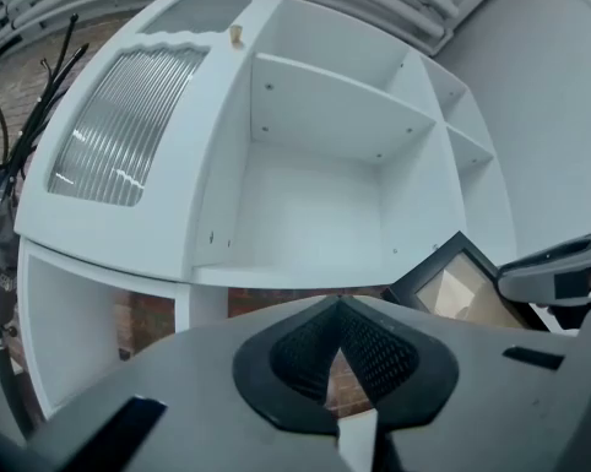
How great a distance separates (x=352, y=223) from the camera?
472 mm

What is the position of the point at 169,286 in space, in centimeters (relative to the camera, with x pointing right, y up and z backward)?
(-12.2, -5.0, -16.9)

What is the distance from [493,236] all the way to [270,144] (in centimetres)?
68.3

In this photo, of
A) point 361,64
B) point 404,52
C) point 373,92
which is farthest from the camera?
point 361,64

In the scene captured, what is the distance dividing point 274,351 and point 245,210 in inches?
15.72

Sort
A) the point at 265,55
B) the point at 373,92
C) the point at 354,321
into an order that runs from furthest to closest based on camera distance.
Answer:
1. the point at 373,92
2. the point at 265,55
3. the point at 354,321

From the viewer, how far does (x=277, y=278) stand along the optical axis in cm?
19.0

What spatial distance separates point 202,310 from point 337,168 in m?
0.446

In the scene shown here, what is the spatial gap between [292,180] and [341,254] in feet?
0.740

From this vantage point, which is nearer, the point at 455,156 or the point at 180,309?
the point at 180,309

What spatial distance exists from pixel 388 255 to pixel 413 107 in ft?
1.198

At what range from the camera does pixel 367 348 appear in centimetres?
7.8

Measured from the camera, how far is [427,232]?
0.322 metres

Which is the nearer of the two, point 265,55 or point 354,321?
point 354,321

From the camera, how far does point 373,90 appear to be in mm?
244

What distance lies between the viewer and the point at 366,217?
48.0 cm

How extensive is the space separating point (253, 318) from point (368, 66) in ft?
2.287

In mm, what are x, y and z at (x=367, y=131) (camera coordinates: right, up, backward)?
(158, 238, -356)

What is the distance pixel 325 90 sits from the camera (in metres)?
0.260

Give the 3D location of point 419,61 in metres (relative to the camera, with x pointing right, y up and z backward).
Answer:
(0.329, 0.486, -0.301)

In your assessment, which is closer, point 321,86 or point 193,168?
point 193,168

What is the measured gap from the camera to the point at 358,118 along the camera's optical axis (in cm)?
31.7

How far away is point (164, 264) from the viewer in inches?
6.08
